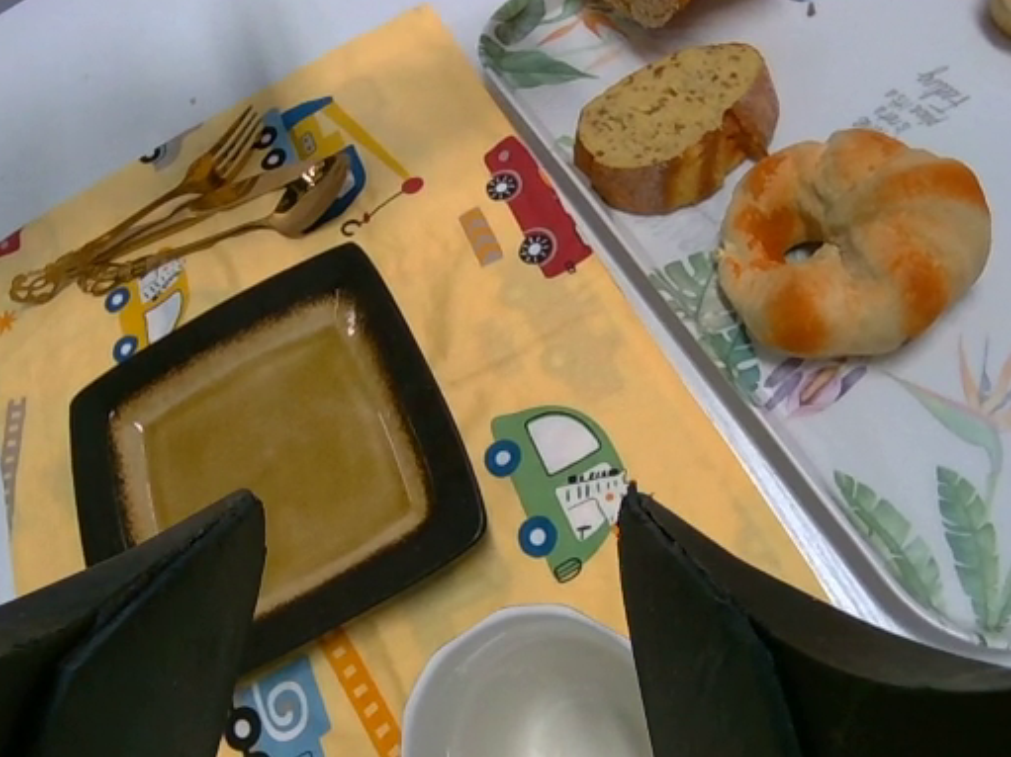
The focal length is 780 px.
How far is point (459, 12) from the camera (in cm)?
51.6
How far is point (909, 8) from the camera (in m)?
0.413
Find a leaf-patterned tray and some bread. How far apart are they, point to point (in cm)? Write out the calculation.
Leaf-patterned tray: pixel (944, 461), depth ≈ 32.0 cm
Bread: pixel (659, 141), depth ≈ 39.5 cm
Offset across the image ≈ 19.0 cm
Depth offset = 39.5 - 32.0 = 7.5 cm
Distance = √(offset across the image² + depth offset²) = √(19.0² + 7.5²) = 20.4 cm
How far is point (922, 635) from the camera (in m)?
0.300
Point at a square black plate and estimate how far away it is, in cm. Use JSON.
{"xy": [454, 522], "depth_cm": 34.7}
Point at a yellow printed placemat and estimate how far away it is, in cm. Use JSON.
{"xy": [558, 384], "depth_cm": 38.6}
